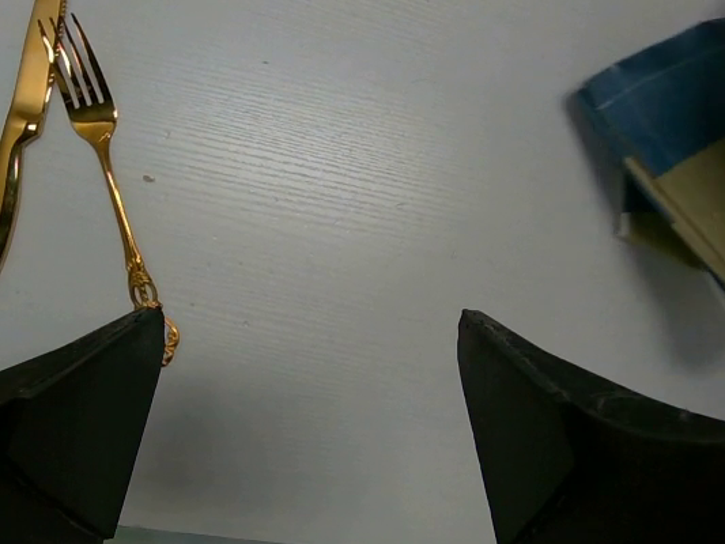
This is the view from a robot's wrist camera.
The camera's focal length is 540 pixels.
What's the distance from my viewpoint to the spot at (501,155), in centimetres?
36.5 centimetres

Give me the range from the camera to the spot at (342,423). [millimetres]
342 millimetres

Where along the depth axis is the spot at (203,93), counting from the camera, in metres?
0.315 metres

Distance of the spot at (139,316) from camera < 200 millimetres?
yes

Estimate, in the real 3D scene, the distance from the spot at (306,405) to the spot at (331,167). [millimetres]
151 millimetres

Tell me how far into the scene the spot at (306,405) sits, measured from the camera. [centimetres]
33.6 centimetres

